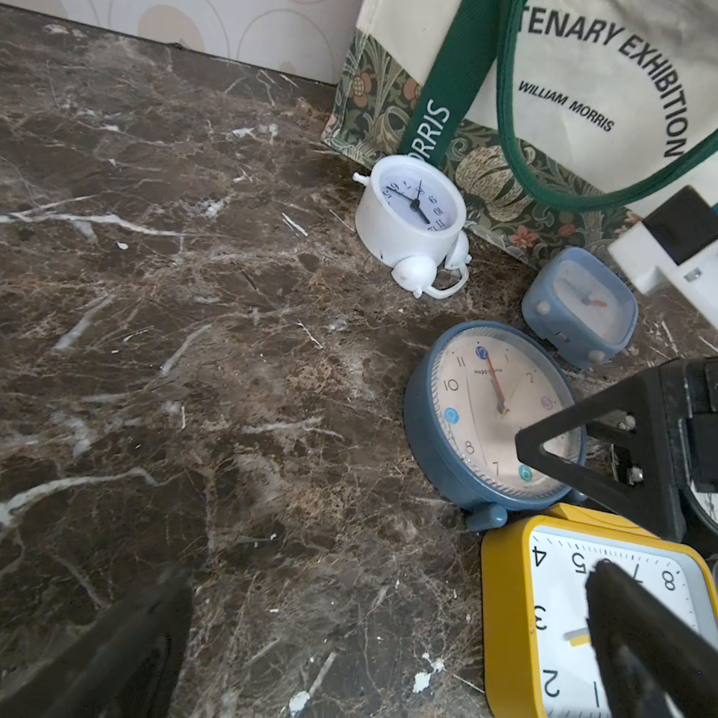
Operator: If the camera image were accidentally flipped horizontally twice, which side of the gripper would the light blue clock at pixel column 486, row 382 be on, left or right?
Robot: right
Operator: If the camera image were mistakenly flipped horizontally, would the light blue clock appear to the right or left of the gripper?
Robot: left
